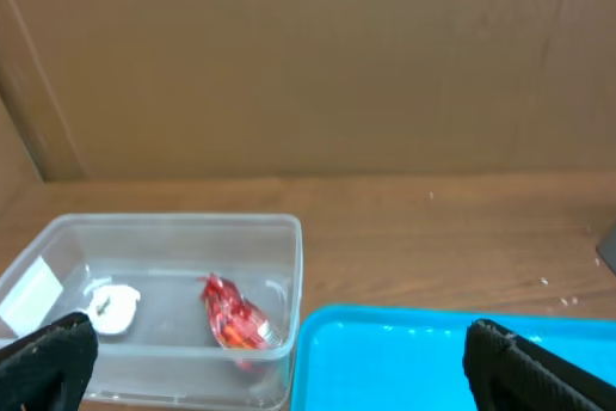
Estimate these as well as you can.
<question>How far in front of the end effector tip, along its axis, is the red wrapper at pixel 241,326 (centimeters)? Digits only.</question>
<answer>25.8</answer>
<question>how much left or right till im lined up with the red wrapper at pixel 241,326
In centimeters, please. Digits only. Positive means left.</question>
<answer>+4.5</answer>
